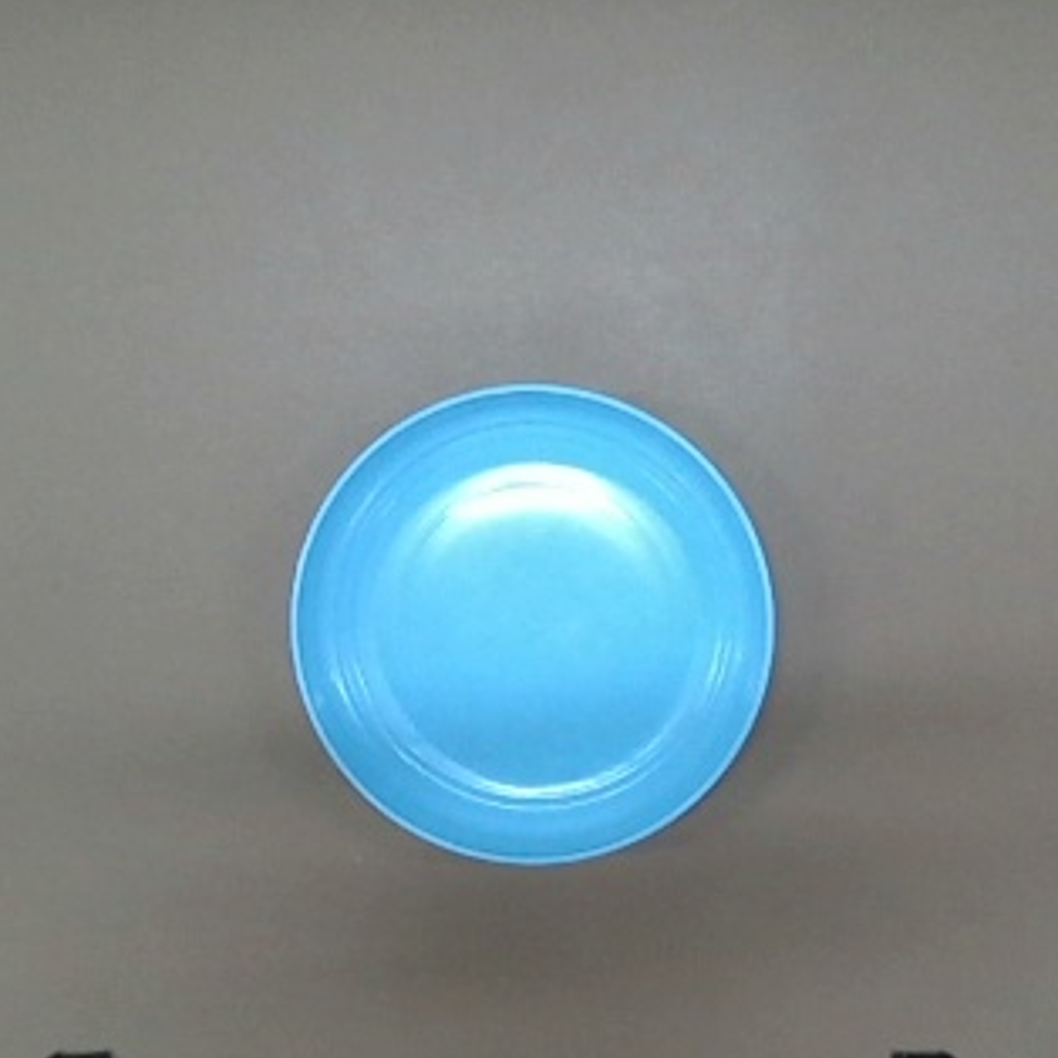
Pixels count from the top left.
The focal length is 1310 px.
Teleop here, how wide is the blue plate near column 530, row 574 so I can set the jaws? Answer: about 19.7 cm
